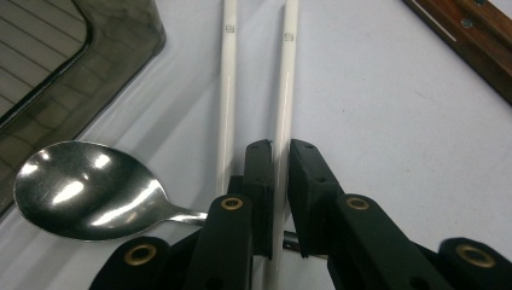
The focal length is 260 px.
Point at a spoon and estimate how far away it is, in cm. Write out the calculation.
Location: (85, 181)
Endpoints: (103, 240), (118, 151)
Span in the image = √((118 - 103)² + (240 - 151)²) = 90 px
Real span ≈ 3.4 cm
Distance = focal length × real span / span in the image = 260 × 3.4 / 90 = 9.8 cm
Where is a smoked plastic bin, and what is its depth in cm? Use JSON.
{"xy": [109, 54], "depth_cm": 10.5}
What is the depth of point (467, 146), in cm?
12.5
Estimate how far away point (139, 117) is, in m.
0.122
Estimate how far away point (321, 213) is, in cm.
7.3
